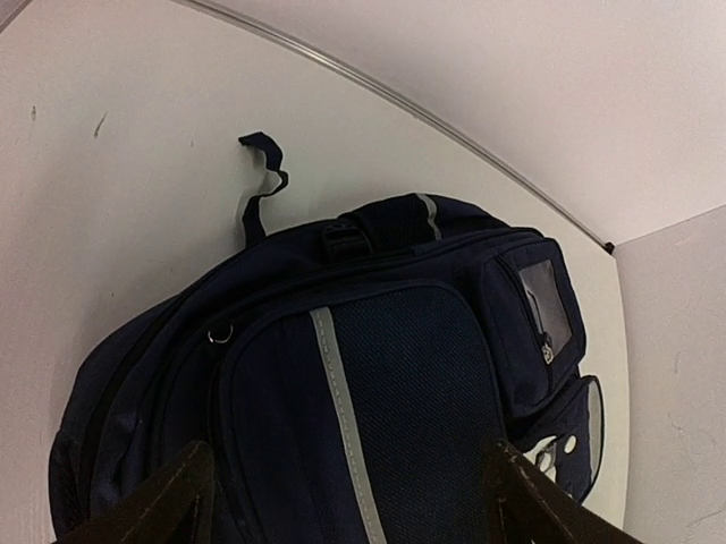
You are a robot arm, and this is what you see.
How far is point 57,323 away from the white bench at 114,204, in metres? Approximately 0.098 meters.
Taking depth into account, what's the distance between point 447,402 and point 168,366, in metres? The distance is about 0.138 meters.
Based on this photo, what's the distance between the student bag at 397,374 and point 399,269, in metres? Estimated: 0.069 meters.
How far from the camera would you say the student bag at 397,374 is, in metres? 0.180 meters.
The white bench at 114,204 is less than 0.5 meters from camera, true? Yes.
